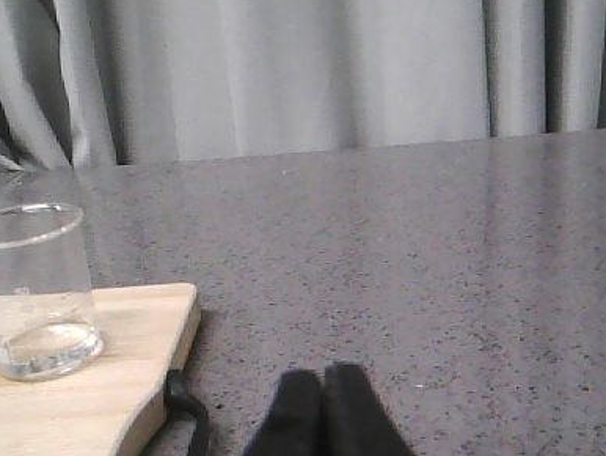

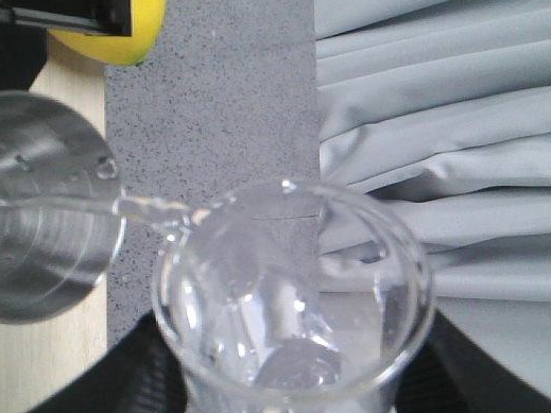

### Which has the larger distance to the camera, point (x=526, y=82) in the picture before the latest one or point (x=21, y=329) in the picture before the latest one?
point (x=526, y=82) in the picture before the latest one

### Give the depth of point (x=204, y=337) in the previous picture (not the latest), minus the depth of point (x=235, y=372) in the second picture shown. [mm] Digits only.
251

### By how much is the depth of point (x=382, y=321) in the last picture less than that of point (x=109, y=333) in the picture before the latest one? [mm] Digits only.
220

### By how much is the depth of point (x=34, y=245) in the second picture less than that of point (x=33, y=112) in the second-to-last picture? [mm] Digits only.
567

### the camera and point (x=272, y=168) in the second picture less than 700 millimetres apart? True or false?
true

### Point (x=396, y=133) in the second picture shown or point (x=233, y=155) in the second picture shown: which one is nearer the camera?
point (x=233, y=155) in the second picture shown

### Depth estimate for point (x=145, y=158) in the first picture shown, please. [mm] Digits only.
741

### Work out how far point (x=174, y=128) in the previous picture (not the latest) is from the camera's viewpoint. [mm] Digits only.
738

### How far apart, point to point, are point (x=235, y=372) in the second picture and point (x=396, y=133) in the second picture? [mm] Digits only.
451

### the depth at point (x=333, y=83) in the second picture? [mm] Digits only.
580

